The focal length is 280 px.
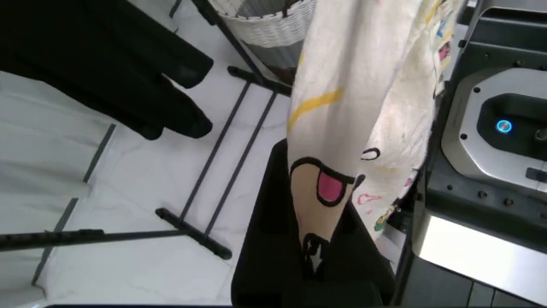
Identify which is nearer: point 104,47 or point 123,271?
point 104,47

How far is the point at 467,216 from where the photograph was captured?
12.83 inches

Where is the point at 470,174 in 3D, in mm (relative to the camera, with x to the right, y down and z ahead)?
(242, 24, 338)

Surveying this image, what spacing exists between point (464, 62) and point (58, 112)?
4.820 ft

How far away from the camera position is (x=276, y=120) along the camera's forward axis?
3.955ft

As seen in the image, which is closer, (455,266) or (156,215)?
(455,266)

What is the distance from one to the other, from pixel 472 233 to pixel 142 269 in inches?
51.18

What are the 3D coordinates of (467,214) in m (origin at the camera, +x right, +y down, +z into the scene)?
(0.231, 0.070, 0.327)

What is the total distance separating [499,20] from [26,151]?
1.58 m

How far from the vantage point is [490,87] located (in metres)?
0.34

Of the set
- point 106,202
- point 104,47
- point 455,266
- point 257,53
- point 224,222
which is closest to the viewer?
point 455,266

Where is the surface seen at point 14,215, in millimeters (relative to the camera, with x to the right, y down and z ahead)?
(-1144, 265, 1223)

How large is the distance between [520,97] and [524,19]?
0.10 meters

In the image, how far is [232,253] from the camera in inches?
44.60

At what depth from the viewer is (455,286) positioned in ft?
0.98

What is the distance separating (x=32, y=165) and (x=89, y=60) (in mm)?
1003

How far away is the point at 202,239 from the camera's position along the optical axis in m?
1.15

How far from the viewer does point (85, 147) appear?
4.528 feet

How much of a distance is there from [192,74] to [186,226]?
2.630ft

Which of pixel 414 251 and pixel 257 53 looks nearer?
pixel 414 251

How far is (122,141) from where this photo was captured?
56.16 inches

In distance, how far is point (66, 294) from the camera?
1323 millimetres

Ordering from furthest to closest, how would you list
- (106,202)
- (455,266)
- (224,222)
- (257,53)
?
(106,202) → (224,222) → (257,53) → (455,266)
